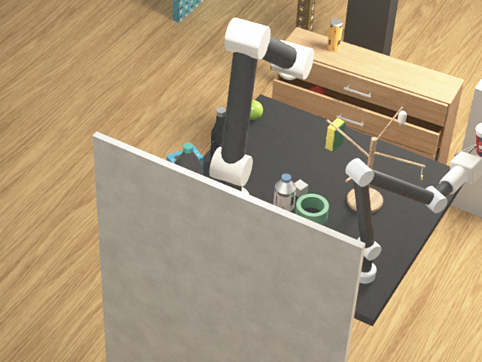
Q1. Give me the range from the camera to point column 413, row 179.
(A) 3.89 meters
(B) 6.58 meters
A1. (A) 3.89 meters

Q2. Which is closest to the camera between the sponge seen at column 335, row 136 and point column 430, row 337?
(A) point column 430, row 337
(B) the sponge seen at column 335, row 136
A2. (B) the sponge seen at column 335, row 136

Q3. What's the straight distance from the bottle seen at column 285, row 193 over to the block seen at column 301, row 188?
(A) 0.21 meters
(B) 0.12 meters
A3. (B) 0.12 meters

